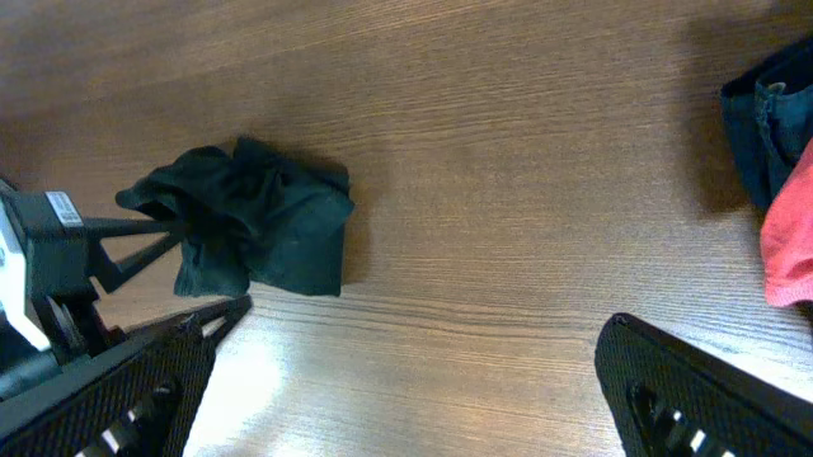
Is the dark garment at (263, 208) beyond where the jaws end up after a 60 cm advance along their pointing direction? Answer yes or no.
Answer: no
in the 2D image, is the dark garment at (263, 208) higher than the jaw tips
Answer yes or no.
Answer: yes
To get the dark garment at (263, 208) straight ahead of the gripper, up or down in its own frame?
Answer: down
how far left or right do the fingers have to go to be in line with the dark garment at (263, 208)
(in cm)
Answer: 12.6 cm left
